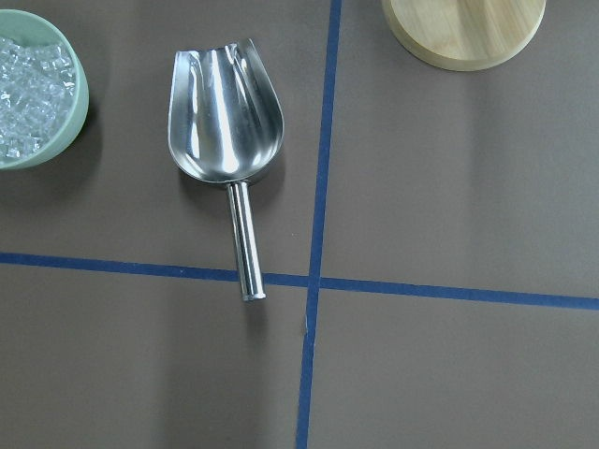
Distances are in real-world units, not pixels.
Give me the direct distance from the spot at pixel (518,70) to the spot at pixel (121,223).
My estimate is 392 mm.
Estimate the real-world distance between the spot at pixel (103,435) and the spot at pixel (351,127).
My estimate is 348 mm.
What depth does the camera see the spot at pixel (201,99) at?
It's about 383 mm away.
What's the distance to the spot at pixel (121,223) from the camera position?
The depth is 393 mm.
Checking: how far is the spot at pixel (186,405) from my camera right now?
The spot at pixel (186,405) sits about 374 mm away.
Along the viewing direction, how far away is the spot at pixel (351,127)?
398 mm from the camera.
Depth reading at the spot at pixel (545,324)?
The spot at pixel (545,324) sits about 376 mm away.
